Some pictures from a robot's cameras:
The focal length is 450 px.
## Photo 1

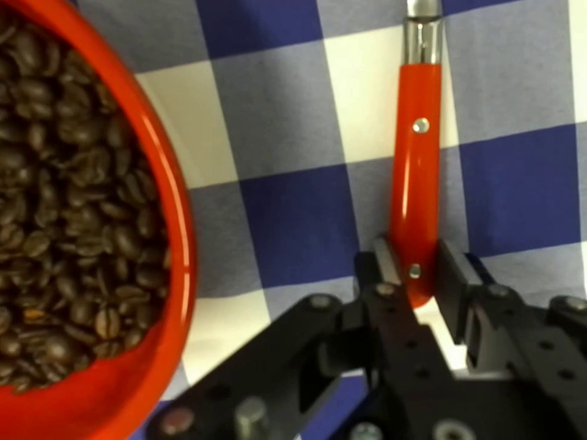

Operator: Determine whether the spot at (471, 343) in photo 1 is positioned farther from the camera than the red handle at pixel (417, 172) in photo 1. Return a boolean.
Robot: false
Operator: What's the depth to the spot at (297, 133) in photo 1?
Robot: ~0.162 m
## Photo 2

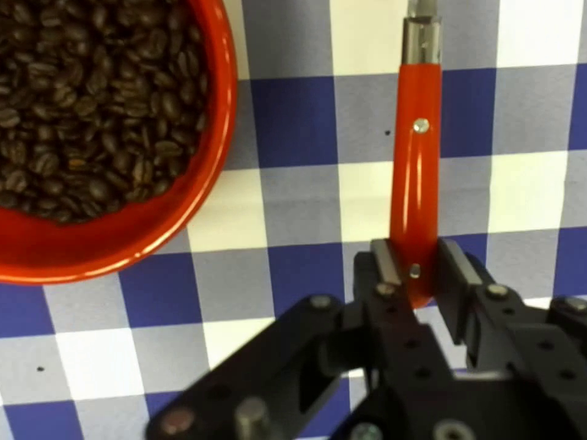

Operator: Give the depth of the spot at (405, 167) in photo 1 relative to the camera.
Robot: ~0.151 m
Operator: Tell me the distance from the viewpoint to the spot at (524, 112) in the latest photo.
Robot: ~0.220 m
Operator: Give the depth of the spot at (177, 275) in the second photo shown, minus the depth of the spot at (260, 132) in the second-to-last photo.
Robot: 0.085 m
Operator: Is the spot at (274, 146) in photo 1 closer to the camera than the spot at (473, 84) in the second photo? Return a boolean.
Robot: true
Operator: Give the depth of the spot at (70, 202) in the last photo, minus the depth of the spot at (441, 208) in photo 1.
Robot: 0.048 m
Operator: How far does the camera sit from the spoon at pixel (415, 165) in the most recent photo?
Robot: ~0.150 m
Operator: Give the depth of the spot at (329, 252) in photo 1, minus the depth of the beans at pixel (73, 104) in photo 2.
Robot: -0.035 m
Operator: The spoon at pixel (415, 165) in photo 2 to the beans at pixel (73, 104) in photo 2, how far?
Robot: ~0.153 m
